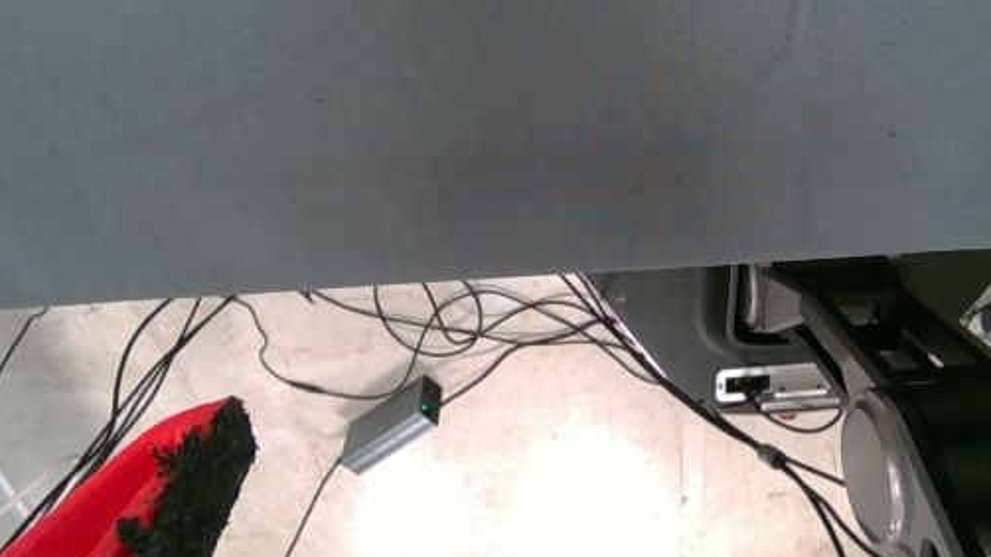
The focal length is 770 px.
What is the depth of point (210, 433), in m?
0.085
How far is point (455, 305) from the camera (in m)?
1.339
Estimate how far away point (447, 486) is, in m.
1.590
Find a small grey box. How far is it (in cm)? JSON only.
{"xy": [387, 427], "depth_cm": 140.4}
